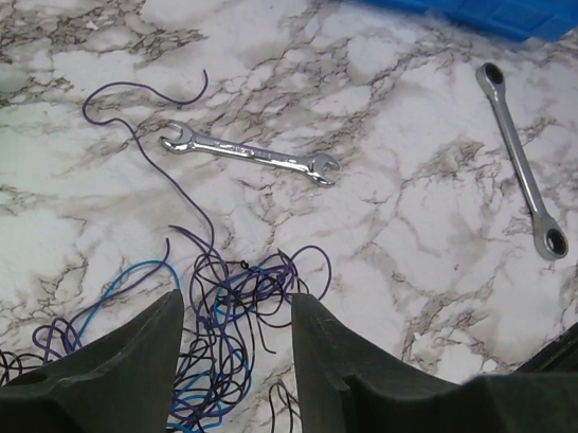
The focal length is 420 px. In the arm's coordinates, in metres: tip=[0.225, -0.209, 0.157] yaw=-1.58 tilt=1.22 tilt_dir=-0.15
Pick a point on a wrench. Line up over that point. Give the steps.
Wrench: pixel (549, 240)
Spot straight below the gripper: (174, 343)
Gap right in the image ≈ 0.385 m
Gap up in the image ≈ 0.118 m
Image right, in the arm's axes = (cos(yaw), sin(yaw)) = (cos(-1.58), sin(-1.58)) = (-0.009, -1.000)
Image up, in the arm's axes = (-sin(yaw), cos(yaw)) = (1.000, -0.009)
Move = gap right · image right + gap up · image up = 0.385 · (-0.009, -1.000) + 0.118 · (1.000, -0.009) = (0.115, -0.386) m
Goal = tip + move = (0.225, -0.209) + (0.115, -0.386) = (0.340, -0.595) m
Length of the move = √(0.115² + (-0.386)²) = 0.403 m
Lined up already (within 0.02 m)? 0.403 ≥ 0.02, so no
